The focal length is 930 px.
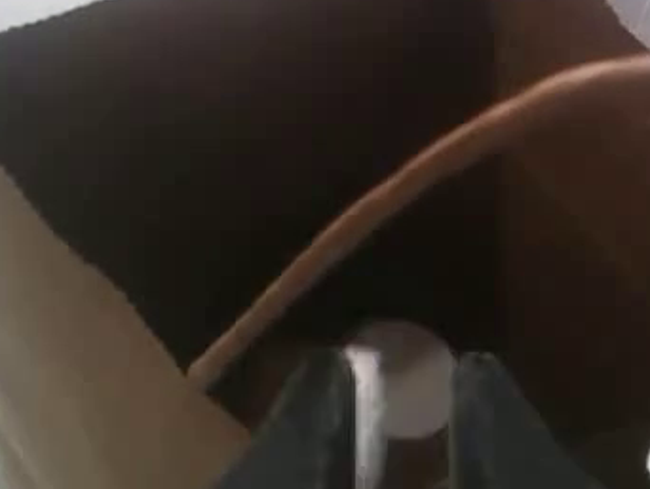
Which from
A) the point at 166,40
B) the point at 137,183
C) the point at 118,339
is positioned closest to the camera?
the point at 118,339

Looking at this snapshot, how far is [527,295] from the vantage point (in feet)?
0.906

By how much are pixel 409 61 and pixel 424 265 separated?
7.4cm

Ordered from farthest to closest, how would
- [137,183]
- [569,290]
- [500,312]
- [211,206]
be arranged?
[500,312] > [569,290] > [211,206] > [137,183]

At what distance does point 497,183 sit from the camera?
0.864ft

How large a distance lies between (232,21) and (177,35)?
1.3cm

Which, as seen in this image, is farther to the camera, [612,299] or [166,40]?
[612,299]

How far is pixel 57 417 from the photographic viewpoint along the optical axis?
7.81 inches

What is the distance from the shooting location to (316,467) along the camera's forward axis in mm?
90

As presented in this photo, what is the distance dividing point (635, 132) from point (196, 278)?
11.8 cm

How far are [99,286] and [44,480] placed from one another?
0.116 meters

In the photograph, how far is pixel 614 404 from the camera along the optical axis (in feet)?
0.862

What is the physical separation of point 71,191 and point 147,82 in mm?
27

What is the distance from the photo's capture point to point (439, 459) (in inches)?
10.11

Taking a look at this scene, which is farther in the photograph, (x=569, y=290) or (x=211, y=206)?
(x=569, y=290)

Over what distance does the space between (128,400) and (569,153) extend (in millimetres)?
129

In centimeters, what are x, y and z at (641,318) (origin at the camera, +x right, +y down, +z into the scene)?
(8.1, 1.9, 23.8)

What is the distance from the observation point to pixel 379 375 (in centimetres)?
26.8

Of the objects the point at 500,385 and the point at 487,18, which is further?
the point at 487,18

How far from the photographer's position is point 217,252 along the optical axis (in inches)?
9.76

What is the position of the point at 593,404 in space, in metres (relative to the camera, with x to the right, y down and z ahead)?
(0.078, 0.046, 0.271)

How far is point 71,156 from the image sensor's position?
0.188 m

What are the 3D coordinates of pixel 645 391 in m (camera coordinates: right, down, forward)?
(0.086, 0.039, 0.249)
